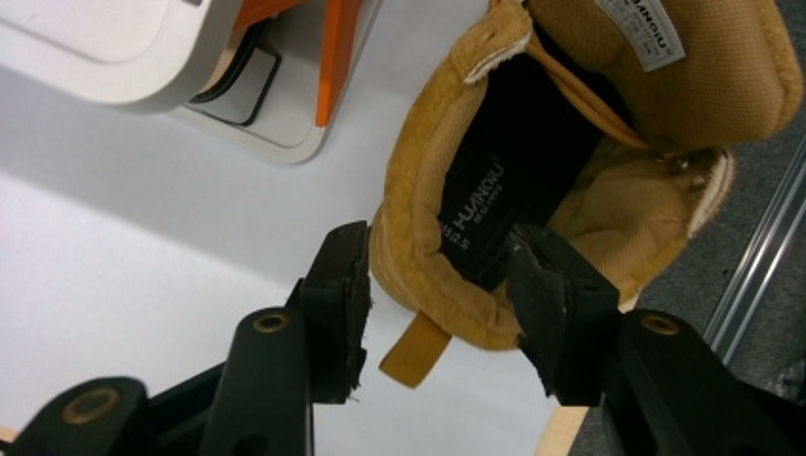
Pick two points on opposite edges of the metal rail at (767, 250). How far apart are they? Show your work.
Real span ≈ 7.8 cm
Edge pixels: (751, 242), (782, 257)
Apparent span = sqrt((782 - 751)^2 + (257 - 242)^2) = 34 px
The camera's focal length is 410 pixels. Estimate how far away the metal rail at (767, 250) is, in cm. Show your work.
Depth = focal length * real span / apparent span = 410 * 7.8 / 34 = 94.1 cm
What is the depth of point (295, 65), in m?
0.255
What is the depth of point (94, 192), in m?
0.267
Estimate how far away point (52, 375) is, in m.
0.276
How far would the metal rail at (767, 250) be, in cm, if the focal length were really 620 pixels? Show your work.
Depth = focal length * real span / apparent span = 620 * 7.8 / 34 = 142.2 cm
